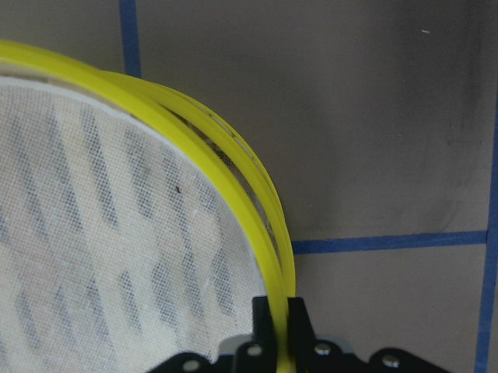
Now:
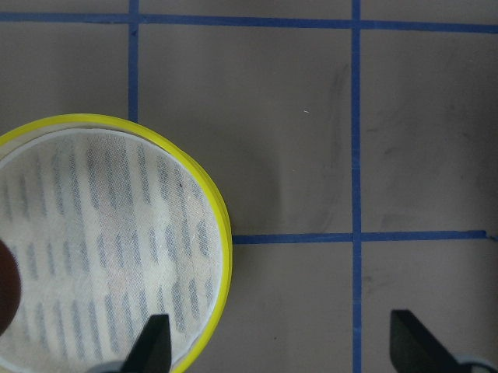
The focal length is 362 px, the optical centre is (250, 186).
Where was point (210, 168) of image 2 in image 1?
[263, 136]
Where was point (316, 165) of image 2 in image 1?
[437, 125]
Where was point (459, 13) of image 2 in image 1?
out of view
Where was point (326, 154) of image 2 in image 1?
[455, 105]
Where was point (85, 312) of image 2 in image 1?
out of view
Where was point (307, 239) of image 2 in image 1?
[417, 242]
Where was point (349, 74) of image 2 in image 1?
out of view
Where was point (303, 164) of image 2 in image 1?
[417, 123]
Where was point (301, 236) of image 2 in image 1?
[407, 238]
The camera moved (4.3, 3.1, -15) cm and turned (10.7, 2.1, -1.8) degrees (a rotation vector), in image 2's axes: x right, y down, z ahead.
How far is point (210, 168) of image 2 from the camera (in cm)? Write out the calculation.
Match in image 1: (263, 136)
Lens distortion: small
Without the rotation = (263, 136) rotated by (-10.7, -2.1, 1.8) degrees = (250, 204)
Disparity in x = 250 - 210 = 40 px
Pixels from centre = 250 - 250 = 0 px
Depth = (focal length * move right - pixels from centre * move ahead) / disparity = (362 * 4.3 - 0 * (-15)) / 40 = (1556.6 - 0) / 40 = 1556.6 / 40 = 38.9 cm
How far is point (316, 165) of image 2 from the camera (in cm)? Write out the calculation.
Match in image 1: (437, 125)
Lens distortion: small
Without the rotation = (437, 125) rotated by (-10.7, -2.1, 1.8) degrees = (419, 199)
Disparity in x = 419 - 316 = 103 px
Pixels from centre = 419 - 250 = 169 px
Depth = (focal length * move right - pixels from centre * move ahead) / disparity = (362 * 4.3 - 169 * (-15)) / 103 = (1556.6 - (-2535)) / 103 = 4091.6 / 103 = 39.7 cm
